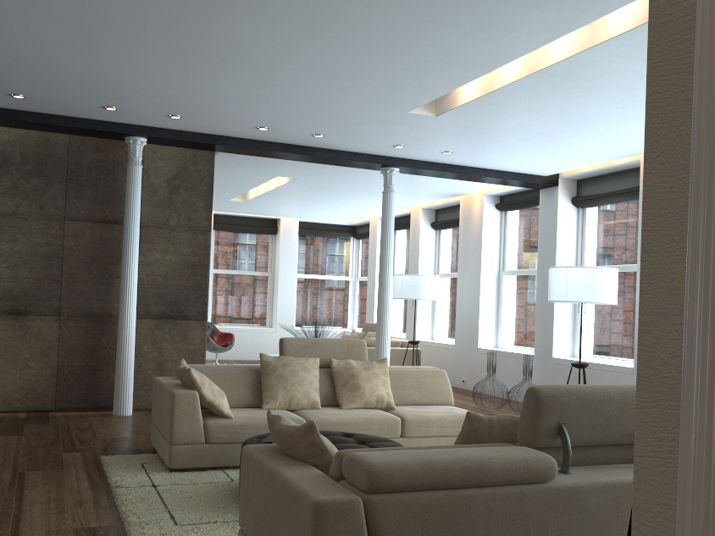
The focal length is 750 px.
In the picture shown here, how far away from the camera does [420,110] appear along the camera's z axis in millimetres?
6864

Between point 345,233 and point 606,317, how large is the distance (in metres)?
8.18

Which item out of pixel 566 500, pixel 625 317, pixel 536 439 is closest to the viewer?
pixel 566 500

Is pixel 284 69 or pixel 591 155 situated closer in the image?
pixel 284 69

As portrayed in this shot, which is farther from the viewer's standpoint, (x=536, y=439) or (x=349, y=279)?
(x=349, y=279)

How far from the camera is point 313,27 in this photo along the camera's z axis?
482cm

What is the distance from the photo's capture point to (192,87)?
6.29 m

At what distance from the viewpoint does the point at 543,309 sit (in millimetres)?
9890

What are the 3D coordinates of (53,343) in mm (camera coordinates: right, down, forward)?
(-3149, 782, 7754)

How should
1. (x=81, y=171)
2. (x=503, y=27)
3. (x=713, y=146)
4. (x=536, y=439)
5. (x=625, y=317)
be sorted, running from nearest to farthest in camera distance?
(x=713, y=146)
(x=536, y=439)
(x=503, y=27)
(x=81, y=171)
(x=625, y=317)

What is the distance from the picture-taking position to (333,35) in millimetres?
4958

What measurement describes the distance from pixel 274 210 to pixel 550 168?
6.61 m

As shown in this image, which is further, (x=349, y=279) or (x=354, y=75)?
(x=349, y=279)

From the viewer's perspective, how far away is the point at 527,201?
10746 millimetres

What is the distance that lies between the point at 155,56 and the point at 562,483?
13.8 feet

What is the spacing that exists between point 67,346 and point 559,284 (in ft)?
16.8

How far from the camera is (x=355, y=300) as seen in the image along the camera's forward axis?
16688mm

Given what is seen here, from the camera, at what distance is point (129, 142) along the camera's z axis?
25.8 ft

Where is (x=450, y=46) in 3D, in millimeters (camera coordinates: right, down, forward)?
(621, -1480, 5076)

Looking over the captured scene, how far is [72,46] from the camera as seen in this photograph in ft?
17.7

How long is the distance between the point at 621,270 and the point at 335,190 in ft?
14.9

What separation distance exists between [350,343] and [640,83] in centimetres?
311

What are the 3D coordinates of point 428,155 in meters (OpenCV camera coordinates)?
(0.81, -1.29, 8.68)
